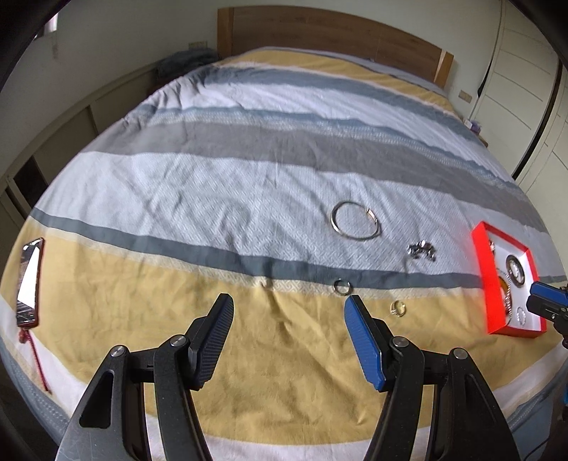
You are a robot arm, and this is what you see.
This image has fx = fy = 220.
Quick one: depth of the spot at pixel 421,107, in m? 0.815 metres
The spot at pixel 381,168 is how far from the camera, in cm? 36.7 centimetres
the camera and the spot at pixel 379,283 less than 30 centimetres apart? Yes
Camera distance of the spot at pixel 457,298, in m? 0.221 metres
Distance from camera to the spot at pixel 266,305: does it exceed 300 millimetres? No
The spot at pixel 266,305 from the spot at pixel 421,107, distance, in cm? 120.0 centimetres
